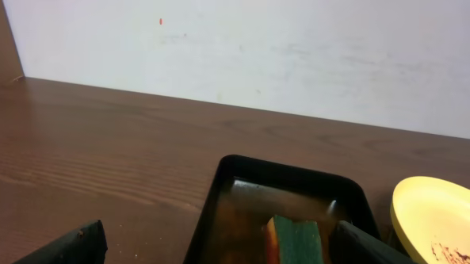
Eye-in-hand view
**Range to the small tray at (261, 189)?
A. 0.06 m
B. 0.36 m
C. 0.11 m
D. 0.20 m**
B

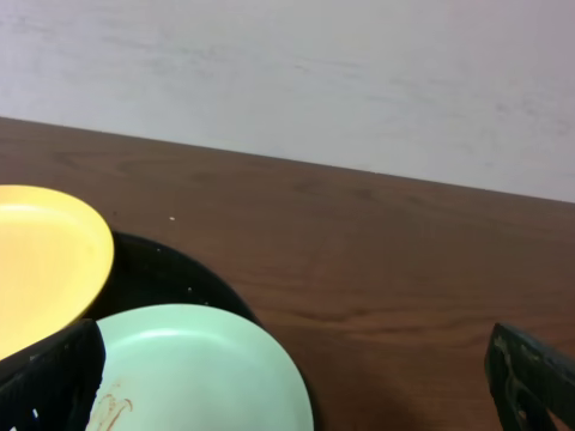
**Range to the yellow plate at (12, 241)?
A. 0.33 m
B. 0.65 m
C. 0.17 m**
A

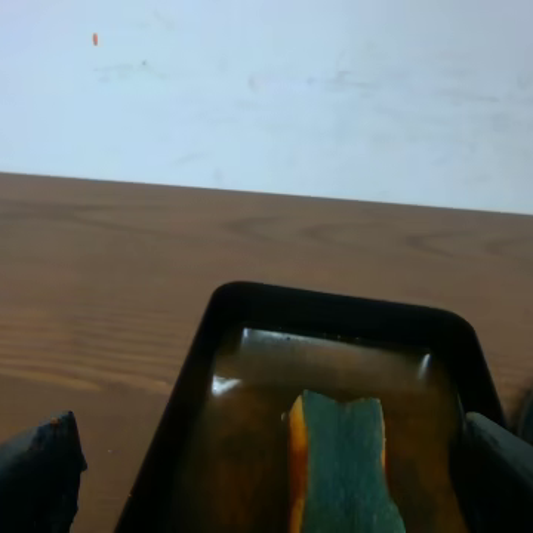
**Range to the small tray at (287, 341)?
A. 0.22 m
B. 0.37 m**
B

